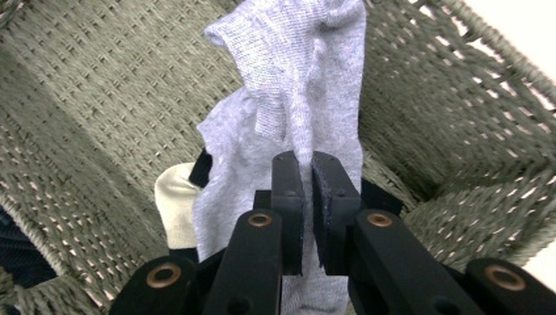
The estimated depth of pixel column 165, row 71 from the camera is 25.3 cm.
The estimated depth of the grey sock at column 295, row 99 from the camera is 10.5 cm.
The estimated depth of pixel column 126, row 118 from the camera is 25.4 cm.
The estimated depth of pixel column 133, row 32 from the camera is 25.6 cm.
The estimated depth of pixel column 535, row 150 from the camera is 15.0 cm.
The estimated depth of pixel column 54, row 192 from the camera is 23.0 cm.
